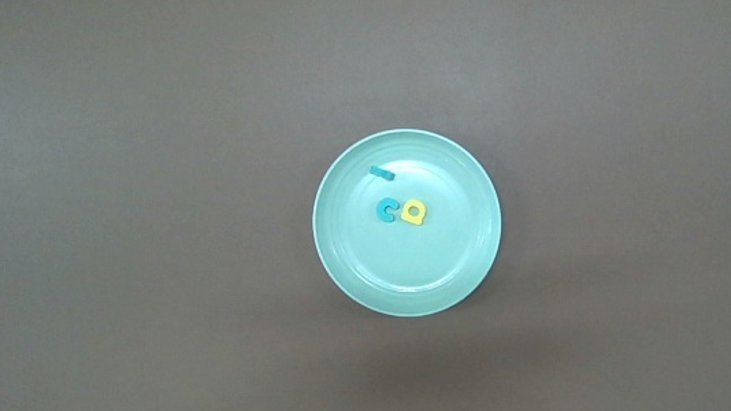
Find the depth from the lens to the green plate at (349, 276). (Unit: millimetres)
approx. 575 millimetres
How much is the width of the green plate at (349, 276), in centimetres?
approx. 19.8 centimetres
